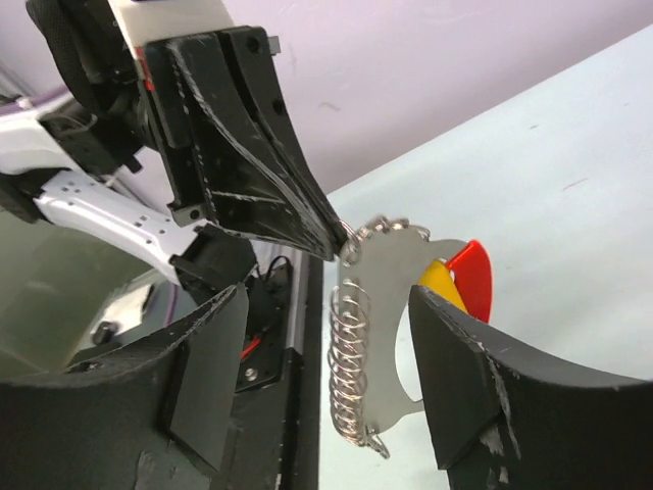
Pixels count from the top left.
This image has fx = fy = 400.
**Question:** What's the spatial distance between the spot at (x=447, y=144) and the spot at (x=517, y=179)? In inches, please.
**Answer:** Roughly 6.5 in in a straight line.

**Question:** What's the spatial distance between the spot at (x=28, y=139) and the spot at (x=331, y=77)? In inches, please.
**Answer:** Roughly 16.7 in in a straight line.

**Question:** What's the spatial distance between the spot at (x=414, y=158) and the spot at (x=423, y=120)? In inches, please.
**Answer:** Roughly 3.3 in in a straight line.

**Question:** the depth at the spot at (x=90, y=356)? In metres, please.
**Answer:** About 0.733 m.

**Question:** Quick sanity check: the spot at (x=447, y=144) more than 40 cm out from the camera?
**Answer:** yes

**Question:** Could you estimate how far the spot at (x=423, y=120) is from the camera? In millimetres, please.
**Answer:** Looks like 672 mm.

